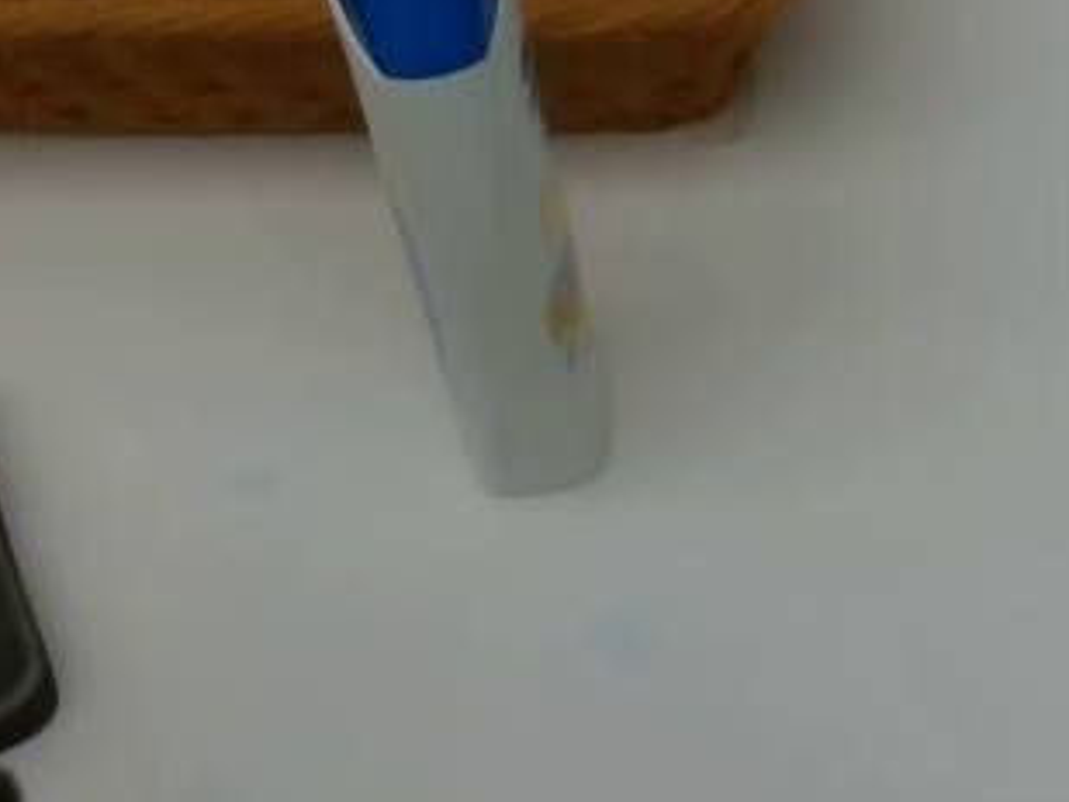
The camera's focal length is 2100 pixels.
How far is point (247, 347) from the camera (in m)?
0.51
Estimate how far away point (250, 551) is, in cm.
46.4
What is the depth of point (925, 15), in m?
0.57
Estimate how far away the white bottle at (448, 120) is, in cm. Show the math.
Actual size ≈ 3.2 cm
Edges: (371, 140), (539, 99)
Size in the image = √((539 - 371)² + (140 - 99)²) = 173 px
Depth = focal length · actual size / size in the image = 2100 · 3.2 / 173 = 38.8 cm
